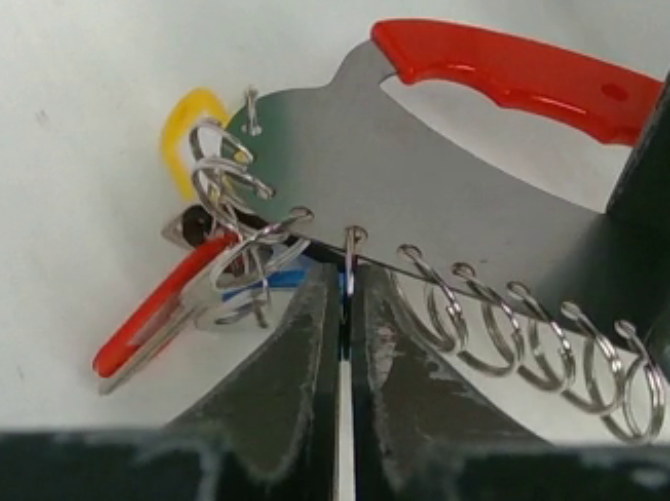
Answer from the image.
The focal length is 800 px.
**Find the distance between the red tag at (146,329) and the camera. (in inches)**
7.7

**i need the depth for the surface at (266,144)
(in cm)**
15.2

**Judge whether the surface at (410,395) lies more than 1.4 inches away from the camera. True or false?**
True.

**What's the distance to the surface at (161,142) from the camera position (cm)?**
21.8

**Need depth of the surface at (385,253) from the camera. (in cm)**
13.9

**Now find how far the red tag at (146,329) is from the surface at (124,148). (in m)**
0.052

